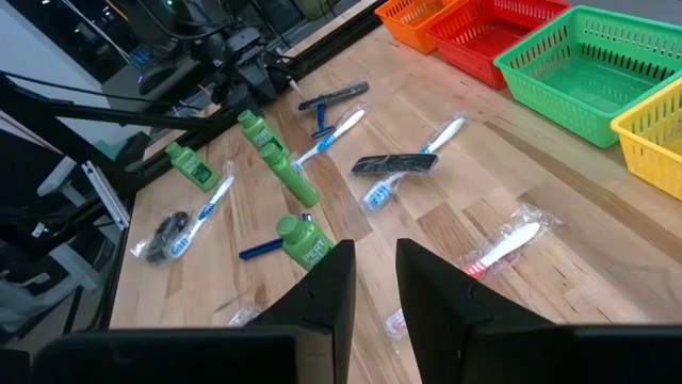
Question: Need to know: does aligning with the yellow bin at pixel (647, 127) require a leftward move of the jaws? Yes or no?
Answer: no

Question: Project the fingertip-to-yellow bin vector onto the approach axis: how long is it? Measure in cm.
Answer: 18.5

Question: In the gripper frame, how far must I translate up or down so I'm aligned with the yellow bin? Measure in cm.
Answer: 0.8 up

